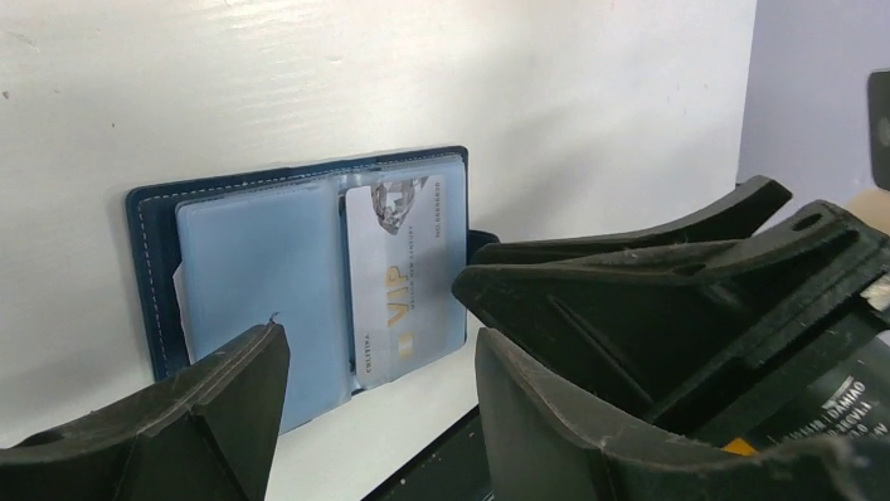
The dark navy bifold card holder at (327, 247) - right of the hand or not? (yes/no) no
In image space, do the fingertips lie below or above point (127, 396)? above
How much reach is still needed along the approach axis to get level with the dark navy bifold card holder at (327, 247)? 0.060 meters
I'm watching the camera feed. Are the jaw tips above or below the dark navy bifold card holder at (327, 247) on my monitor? below
